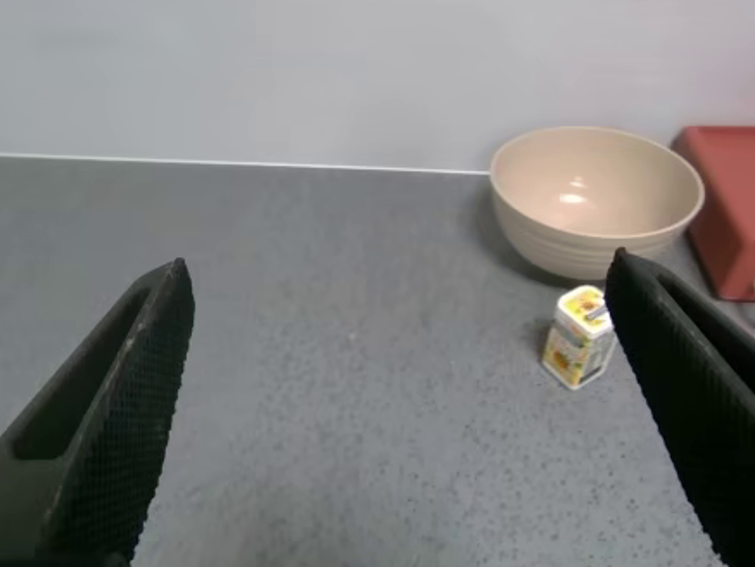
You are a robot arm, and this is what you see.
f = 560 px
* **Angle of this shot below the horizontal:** 43°
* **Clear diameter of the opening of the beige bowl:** 7 in
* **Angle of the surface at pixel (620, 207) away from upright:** 46°
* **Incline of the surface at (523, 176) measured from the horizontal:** 58°
